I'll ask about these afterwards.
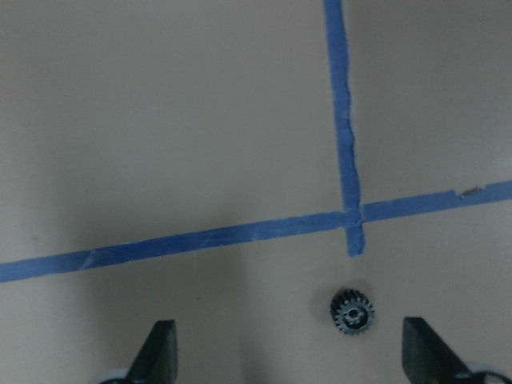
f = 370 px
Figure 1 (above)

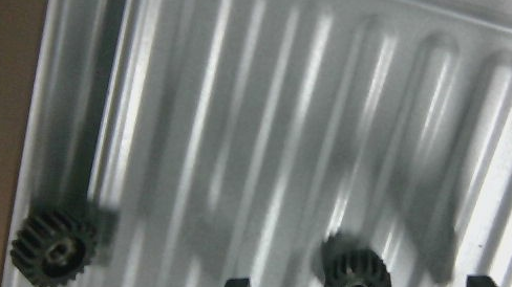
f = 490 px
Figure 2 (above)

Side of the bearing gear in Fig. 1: right.
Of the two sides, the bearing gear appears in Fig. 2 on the left.
